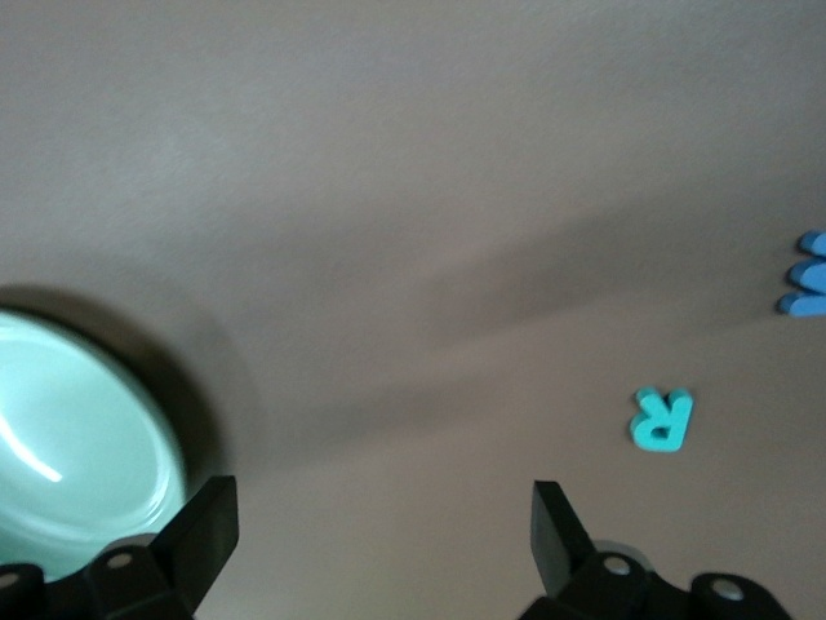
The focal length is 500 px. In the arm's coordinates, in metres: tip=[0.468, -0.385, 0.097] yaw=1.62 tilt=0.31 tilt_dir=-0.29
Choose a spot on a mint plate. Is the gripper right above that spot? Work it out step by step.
Mint plate: at (78, 439)
Where the gripper would land: (418, 358)
Gap right in the image: about -0.211 m
Gap up in the image: about -0.062 m
Image right, in the arm's axes = (cos(yaw), sin(yaw)) = (cos(1.62), sin(1.62)) = (-0.049, 0.999)
Image up, in the arm's axes = (-sin(yaw), cos(yaw)) = (-0.999, -0.049)
Move = gap right * image right + gap up * image up = -0.211 * (-0.049, 0.999) + (-0.062) * (-0.999, -0.049) = (0.072, -0.208) m
New position = tip + move = (0.468, -0.385) + (0.072, -0.208) = (0.540, -0.593) m
Length of the move = sqrt(0.072^2 + (-0.208)^2) = 0.220 m
Lined up (within 0.02 m)? 0.220 >= 0.02, so no
